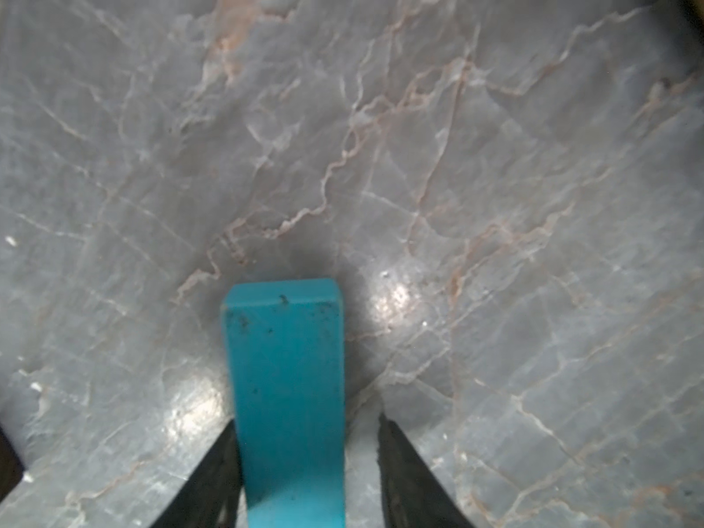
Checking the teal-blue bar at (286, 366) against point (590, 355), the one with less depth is the teal-blue bar at (286, 366).
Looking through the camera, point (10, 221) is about 6.6 cm away.
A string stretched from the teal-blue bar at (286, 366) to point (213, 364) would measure 2.9 cm.
